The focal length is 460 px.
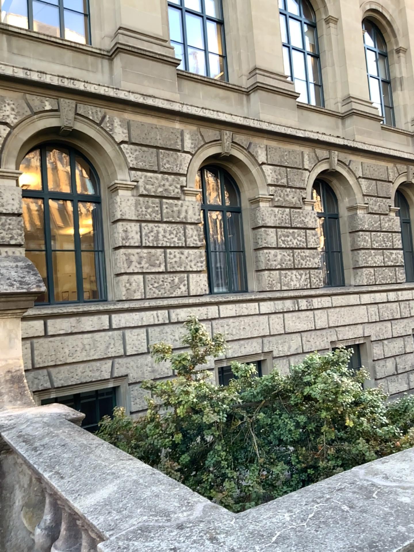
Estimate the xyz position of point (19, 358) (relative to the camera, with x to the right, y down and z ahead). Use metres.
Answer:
(-1.40, 0.66, 3.45)

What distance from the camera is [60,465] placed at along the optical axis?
71.8 inches

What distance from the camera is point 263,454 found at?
9.66 ft

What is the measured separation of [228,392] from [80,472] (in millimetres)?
1375

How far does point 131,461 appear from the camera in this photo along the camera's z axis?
1.77m

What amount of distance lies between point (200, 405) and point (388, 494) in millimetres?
1523

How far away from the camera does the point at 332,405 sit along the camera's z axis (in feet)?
8.96

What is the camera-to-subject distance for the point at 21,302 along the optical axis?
3.44m

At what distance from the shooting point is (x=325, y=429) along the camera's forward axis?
110 inches

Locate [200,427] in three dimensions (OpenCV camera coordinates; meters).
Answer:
(-0.04, 1.02, 2.98)

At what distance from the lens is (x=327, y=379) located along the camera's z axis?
2.74 meters

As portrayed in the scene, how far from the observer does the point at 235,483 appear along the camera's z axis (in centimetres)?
269

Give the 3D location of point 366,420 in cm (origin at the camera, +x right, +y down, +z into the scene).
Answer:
(100, 94, 287)

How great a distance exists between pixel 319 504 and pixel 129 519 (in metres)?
0.56

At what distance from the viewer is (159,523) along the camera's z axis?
4.23 ft
